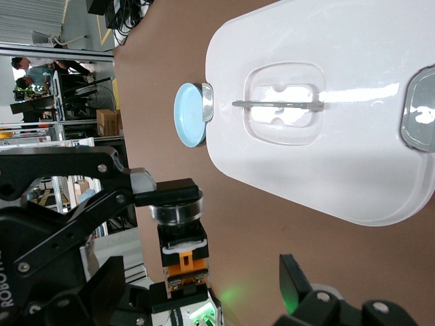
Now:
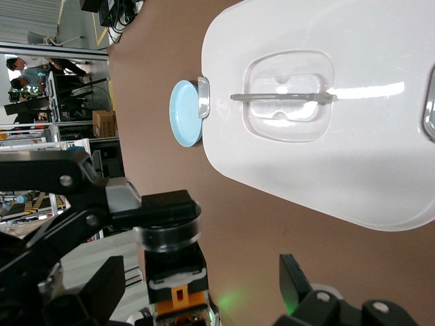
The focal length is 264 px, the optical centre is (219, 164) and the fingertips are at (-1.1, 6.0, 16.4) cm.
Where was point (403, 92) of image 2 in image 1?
[384, 104]
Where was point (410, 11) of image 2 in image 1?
[389, 34]
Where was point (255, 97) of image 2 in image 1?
[255, 104]
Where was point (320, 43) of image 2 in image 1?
[313, 56]
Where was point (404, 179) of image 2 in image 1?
[386, 179]
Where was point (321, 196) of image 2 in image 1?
[315, 195]
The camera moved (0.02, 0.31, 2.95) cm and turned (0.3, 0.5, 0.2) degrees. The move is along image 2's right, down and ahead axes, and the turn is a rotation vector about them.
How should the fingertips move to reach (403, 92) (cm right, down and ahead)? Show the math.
Match in image 1: (384, 104)
Lens distortion: small
Without the rotation = (384, 104) rotated by (-0.3, -0.5, -0.2) degrees = (380, 105)
Parallax in x = 380 - 403 = -23 px
Pixels from centre = 380 - 219 = 161 px
Depth = (focal length * move right - pixels from centre * move ahead) / parallax = (264 * 0.02 - 161 * 2.95) / (-23) = (5.28 - 474.95) / (-23) = -469.67 / (-23) = 20.4 cm
Right of the camera ≈ 14.4 cm
Down from the camera ≈ -5.6 cm
Offset = (right, down, depth) - fingertips = (14.4, -5.6, 20.4) - (-1.1, 6.0, 16.4) = (15.5, -11.6, 4.0) cm
Would the fingertips close on that exact spot? no
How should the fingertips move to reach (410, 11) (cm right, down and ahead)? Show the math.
Match in image 1: (389, 34)
Lens distortion: small
Without the rotation = (389, 34) rotated by (-0.3, -0.5, -0.2) degrees = (385, 36)
Parallax in x = 385 - 410 = -25 px
Pixels from centre = 385 - 219 = 166 px
Depth = (focal length * move right - pixels from centre * move ahead) / parallax = (264 * 0.02 - 166 * 2.95) / (-25) = (5.28 - 489.7) / (-25) = -484.42 / (-25) = 19.4 cm
Right of the camera ≈ 14.2 cm
Down from the camera ≈ -11.3 cm
Offset = (right, down, depth) - fingertips = (14.2, -11.3, 19.4) - (-1.1, 6.0, 16.4) = (15.3, -17.3, 3.0) cm
Would the fingertips close on that exact spot? no
